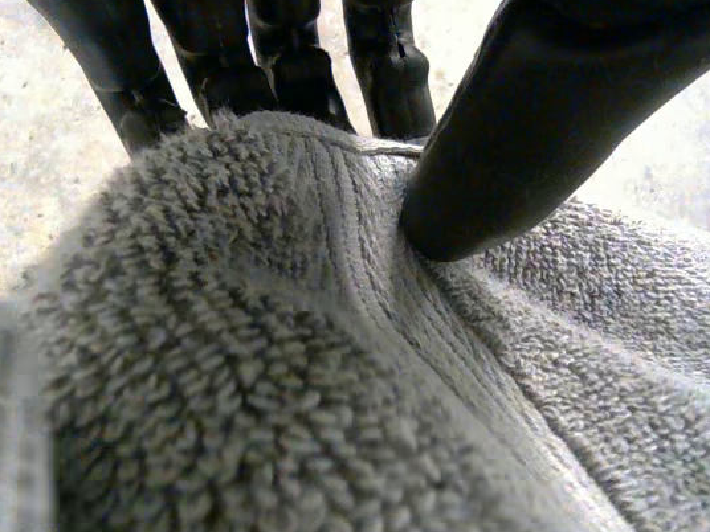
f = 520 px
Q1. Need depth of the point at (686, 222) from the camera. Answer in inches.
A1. About 40.5 inches

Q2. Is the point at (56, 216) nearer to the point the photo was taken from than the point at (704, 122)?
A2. Yep

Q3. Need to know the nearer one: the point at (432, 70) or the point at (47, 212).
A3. The point at (47, 212)

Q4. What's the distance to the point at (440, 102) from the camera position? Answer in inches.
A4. About 27.4 inches

